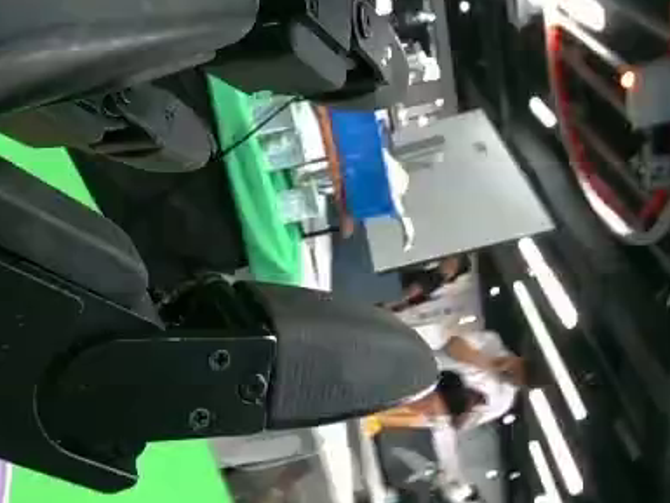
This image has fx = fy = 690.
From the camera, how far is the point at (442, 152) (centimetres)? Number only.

162

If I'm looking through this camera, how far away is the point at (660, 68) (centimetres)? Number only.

460

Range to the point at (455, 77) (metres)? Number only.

6.65

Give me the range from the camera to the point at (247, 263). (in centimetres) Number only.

103

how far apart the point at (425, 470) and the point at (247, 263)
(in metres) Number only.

1.84

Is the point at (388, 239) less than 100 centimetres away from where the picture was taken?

No.

